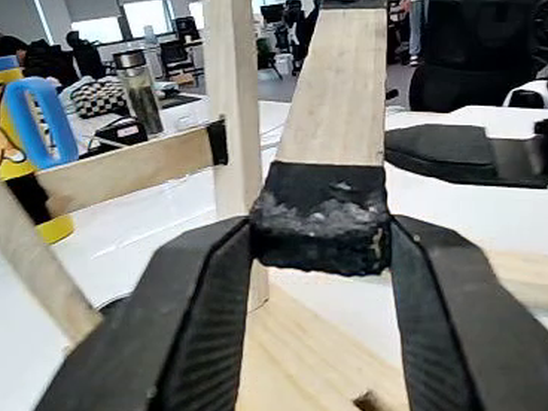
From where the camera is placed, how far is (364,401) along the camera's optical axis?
21.9cm

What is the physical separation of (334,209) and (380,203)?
0.40 inches

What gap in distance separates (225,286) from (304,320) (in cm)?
20.6

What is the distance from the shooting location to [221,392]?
0.072m

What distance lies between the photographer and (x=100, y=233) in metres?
0.567

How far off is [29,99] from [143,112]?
0.496 m

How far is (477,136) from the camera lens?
210 millimetres

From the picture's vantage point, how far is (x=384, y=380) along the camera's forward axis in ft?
0.723

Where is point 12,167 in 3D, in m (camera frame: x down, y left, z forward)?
(-0.042, 0.286, 0.526)

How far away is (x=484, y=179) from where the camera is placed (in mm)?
196

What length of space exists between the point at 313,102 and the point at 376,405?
0.157 meters

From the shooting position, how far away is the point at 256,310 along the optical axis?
0.970 feet

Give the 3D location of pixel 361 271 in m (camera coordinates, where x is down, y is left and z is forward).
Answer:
(0.015, -0.020, 0.100)

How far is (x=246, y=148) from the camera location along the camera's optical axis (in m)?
0.282

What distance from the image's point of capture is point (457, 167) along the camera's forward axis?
19.9 centimetres

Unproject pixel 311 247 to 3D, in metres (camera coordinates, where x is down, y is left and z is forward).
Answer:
(0.009, -0.008, 0.099)
